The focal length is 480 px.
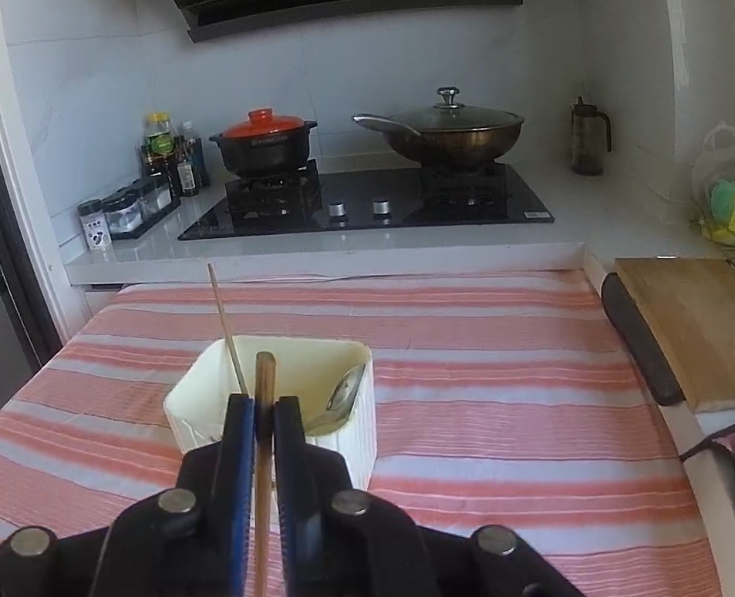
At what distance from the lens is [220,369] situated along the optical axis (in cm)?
44.0

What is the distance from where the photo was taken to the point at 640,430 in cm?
45.0

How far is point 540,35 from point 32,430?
1399mm

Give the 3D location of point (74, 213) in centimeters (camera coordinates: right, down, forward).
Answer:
(-64.6, -19.1, 90.0)

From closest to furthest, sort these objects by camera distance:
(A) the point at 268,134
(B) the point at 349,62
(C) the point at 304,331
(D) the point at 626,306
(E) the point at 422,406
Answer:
(E) the point at 422,406, (D) the point at 626,306, (C) the point at 304,331, (A) the point at 268,134, (B) the point at 349,62

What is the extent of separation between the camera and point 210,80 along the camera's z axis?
120.2cm

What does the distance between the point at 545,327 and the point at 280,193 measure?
2.127 feet

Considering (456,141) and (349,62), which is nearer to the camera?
(456,141)

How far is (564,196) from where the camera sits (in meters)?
0.96

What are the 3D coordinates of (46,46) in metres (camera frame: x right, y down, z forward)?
(-0.672, -0.563, 0.751)

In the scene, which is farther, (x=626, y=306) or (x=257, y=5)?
(x=257, y=5)

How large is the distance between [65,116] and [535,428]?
107.5cm

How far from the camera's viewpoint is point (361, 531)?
6.8 centimetres

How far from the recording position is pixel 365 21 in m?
1.11

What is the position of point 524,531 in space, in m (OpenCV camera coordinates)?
(0.149, 0.202, 0.370)

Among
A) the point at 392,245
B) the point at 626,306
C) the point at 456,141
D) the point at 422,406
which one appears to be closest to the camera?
the point at 422,406

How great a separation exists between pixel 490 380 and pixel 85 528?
0.48 meters

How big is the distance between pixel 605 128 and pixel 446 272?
25.16 inches

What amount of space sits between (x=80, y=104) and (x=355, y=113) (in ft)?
2.36

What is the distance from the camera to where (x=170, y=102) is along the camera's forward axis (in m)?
1.23

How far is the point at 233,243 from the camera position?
0.87 metres

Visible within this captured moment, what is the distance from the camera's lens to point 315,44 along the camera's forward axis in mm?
1146

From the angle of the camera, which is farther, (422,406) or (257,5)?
(257,5)
